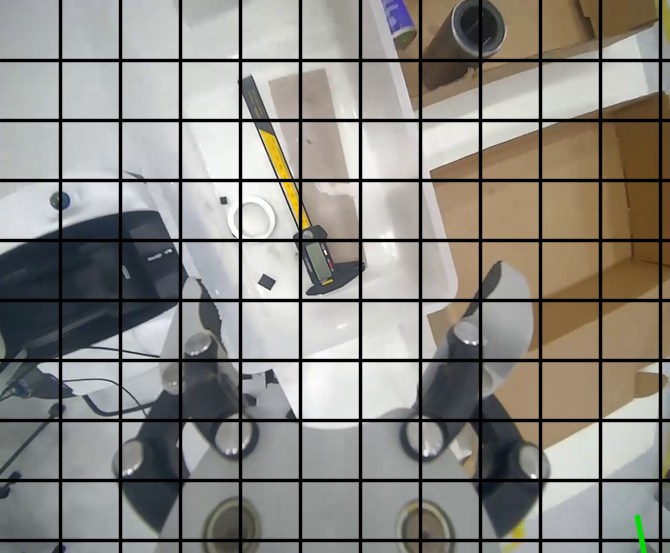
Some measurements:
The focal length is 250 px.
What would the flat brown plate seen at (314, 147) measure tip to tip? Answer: About 198 mm
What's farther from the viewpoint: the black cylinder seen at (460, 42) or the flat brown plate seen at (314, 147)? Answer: The flat brown plate
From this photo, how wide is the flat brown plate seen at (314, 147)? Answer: About 57 mm
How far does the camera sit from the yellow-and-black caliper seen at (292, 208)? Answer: About 266 mm
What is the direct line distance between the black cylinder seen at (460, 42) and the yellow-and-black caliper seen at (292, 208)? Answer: About 204 mm
